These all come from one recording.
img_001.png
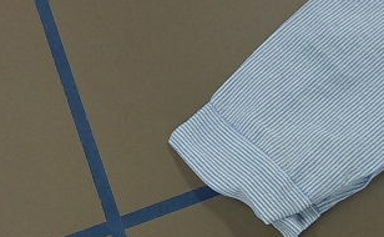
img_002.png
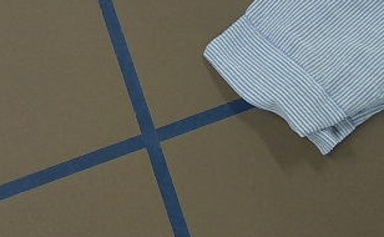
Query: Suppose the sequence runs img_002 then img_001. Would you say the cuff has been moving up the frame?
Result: no
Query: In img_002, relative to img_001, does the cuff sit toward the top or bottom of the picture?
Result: top
